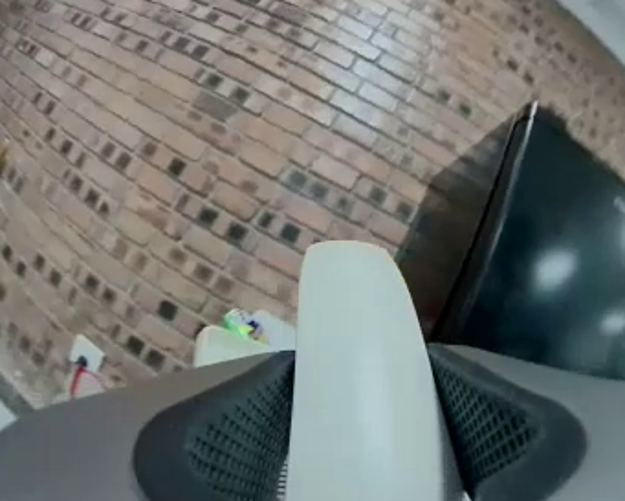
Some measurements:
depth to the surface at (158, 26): 26 inches
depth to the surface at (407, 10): 26 inches
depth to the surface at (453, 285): 12 inches
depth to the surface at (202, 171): 26 inches
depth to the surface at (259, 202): 26 inches
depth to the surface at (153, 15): 26 inches
